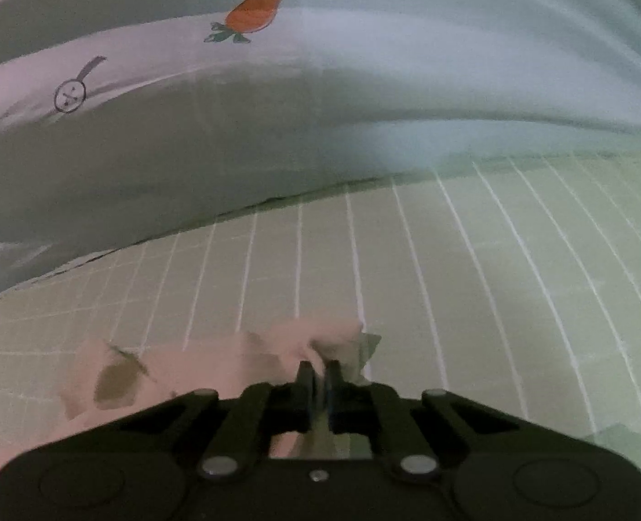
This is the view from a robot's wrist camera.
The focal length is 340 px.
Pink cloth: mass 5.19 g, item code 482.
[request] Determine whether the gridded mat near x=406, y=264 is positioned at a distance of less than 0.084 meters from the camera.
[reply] No.
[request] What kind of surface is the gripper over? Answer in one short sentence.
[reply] The gripper is over a soft, fabric-covered surface that looks like a bed.
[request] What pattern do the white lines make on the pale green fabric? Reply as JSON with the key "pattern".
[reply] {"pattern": "grid"}
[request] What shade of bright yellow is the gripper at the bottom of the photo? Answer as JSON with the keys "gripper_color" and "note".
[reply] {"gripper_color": "black", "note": "The gripper is not yellow."}
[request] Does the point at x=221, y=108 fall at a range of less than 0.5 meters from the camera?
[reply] Yes.
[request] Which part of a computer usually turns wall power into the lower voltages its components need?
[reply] The power supply unit
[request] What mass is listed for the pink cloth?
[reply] 5.19 g
